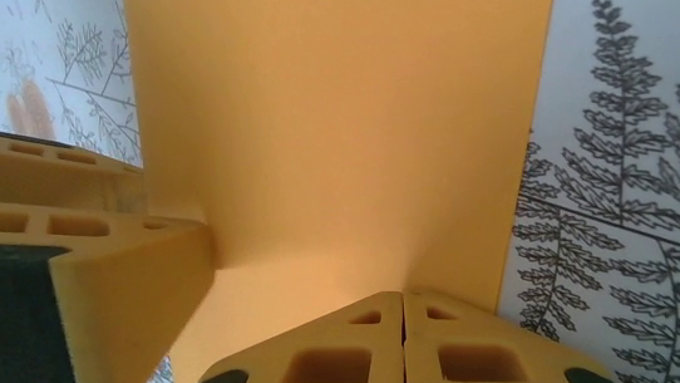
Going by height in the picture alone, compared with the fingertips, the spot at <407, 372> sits lower.
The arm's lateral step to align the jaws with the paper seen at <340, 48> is 0.4 in to the left.
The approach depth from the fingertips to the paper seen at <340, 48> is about 0.6 in.
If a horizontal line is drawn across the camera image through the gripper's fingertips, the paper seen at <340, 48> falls above it.
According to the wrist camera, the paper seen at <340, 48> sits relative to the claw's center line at 1.9 in up.
